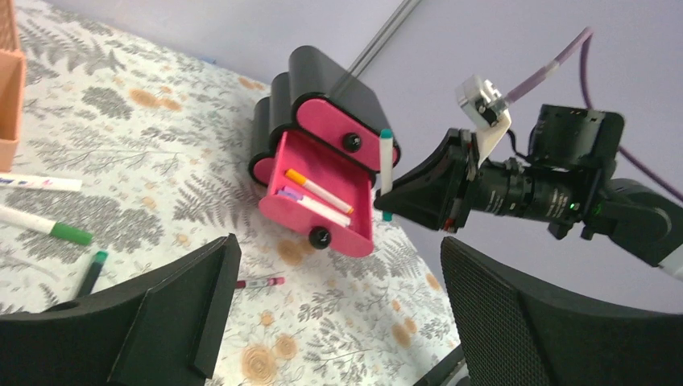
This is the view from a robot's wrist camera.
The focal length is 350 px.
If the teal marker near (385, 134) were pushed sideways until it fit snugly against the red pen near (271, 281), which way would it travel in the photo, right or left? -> left
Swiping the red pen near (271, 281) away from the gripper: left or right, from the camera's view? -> left
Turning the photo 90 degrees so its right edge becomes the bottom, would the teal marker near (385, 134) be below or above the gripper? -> below
